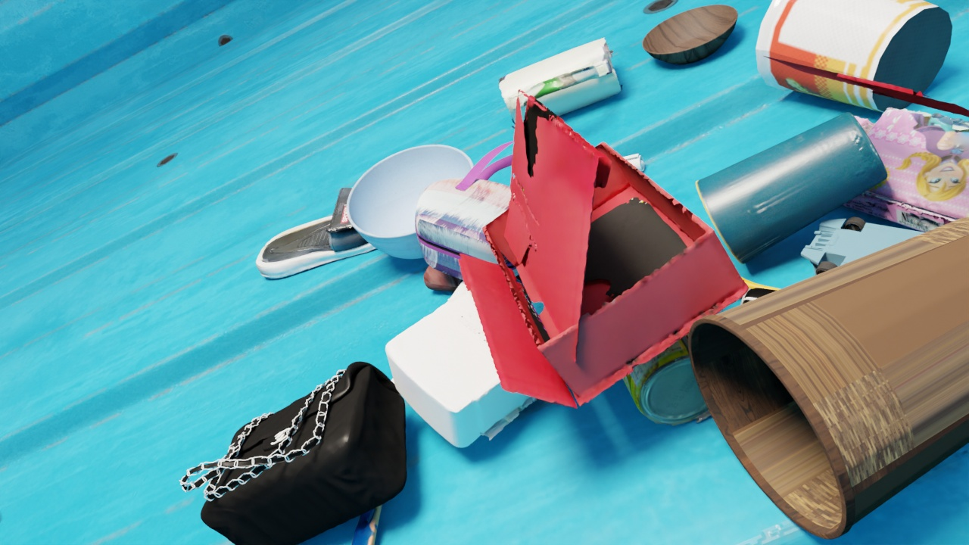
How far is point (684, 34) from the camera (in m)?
0.88
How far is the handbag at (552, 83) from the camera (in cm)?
87.4
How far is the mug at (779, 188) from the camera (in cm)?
54.5
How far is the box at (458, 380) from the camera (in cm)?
56.6
